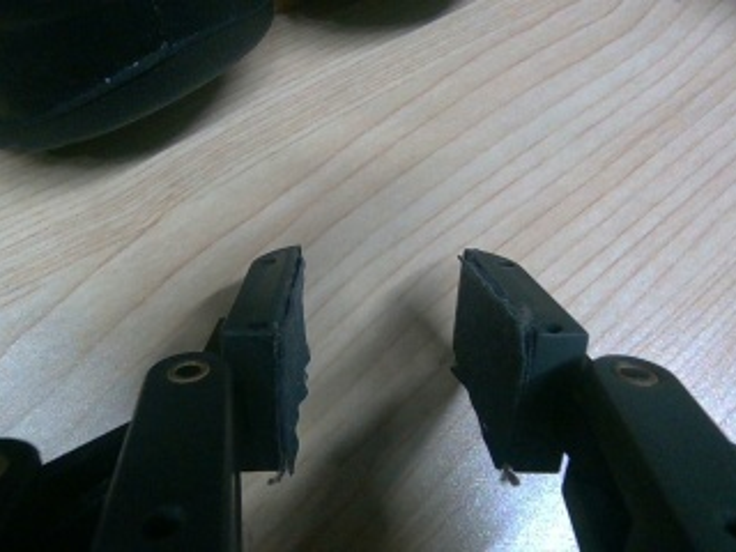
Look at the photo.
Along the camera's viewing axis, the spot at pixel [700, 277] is 12.9 cm out.
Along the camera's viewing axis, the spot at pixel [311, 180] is 12.8 cm out.
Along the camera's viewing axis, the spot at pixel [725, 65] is 16.2 cm out.
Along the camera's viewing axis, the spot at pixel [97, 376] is 10.2 cm out.
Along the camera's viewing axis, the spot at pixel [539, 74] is 15.2 cm out.
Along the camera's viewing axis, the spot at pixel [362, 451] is 10.3 cm out.
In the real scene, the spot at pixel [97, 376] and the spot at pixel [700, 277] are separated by 14.4 cm, point to point.
